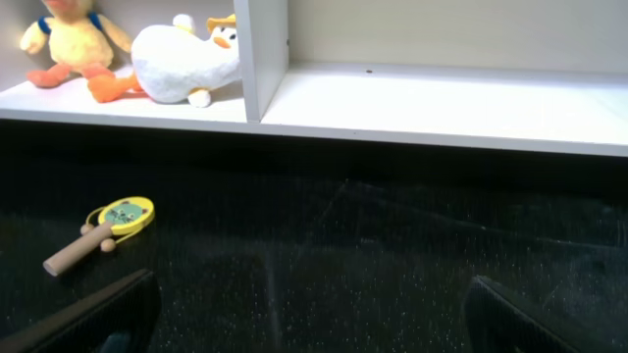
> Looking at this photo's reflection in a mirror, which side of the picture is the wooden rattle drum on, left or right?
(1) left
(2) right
(2)
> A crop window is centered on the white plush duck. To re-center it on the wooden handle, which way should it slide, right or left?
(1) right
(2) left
(2)
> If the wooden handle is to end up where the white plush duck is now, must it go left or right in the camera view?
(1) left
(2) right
(2)
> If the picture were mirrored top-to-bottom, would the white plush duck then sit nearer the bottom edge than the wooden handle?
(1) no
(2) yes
(2)
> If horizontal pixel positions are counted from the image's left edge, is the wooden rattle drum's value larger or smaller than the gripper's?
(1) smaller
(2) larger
(1)
